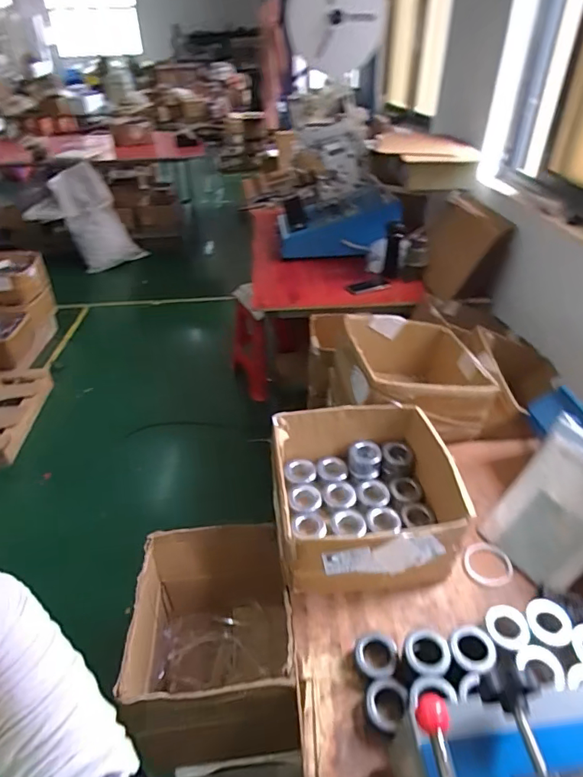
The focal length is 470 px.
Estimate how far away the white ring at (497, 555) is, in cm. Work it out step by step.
Opposite edges: (462, 566), (512, 566)
Real size: about 9.7 cm
Size in the image = 512 - 462 = 50 px
Depth = focal length * real size / size in the image = 470 * 9.7 / 50 = 91.2 cm
